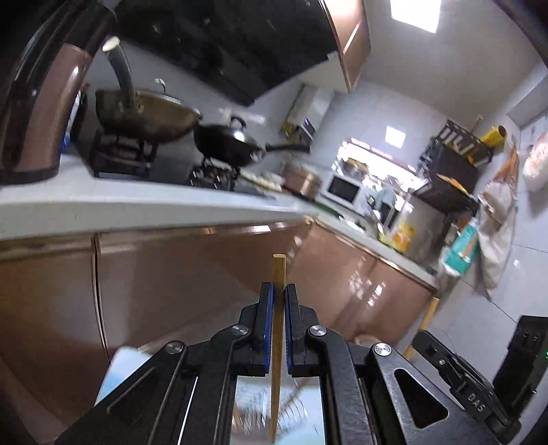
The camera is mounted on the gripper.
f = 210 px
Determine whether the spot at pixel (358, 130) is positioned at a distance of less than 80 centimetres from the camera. No
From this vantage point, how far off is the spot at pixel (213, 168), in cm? Approx. 76.0 centimetres
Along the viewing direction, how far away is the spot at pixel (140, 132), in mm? Approx. 373 millimetres
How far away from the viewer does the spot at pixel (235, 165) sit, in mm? Approx. 762 millimetres
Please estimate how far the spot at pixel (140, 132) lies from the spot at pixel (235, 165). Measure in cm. Approx. 42.0 centimetres
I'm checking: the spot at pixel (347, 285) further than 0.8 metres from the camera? Yes
